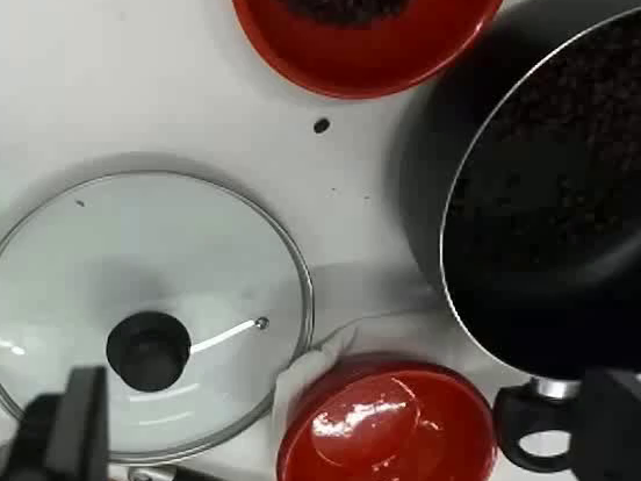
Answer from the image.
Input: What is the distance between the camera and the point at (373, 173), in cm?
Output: 60.8 centimeters, roughly.
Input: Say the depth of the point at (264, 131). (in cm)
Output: Approximately 57.3 centimeters.
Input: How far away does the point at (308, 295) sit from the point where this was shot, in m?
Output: I'd say 0.630 meters.
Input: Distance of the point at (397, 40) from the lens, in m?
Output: 0.549 meters from the camera.
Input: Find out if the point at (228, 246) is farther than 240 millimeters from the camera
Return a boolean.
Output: true
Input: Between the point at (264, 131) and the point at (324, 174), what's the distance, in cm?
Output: My estimate is 5.4 centimeters.
